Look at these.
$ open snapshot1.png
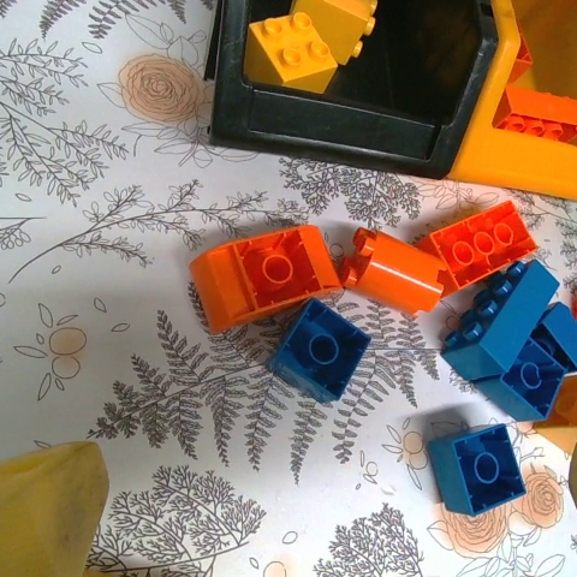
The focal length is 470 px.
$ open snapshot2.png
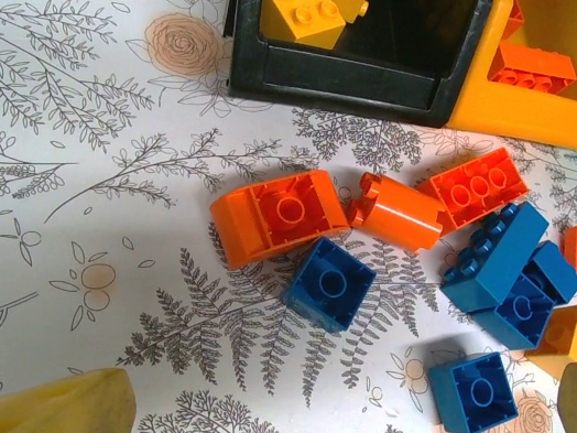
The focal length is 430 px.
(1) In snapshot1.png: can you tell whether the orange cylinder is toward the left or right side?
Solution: right
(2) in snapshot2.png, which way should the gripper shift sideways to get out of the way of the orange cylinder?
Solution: left
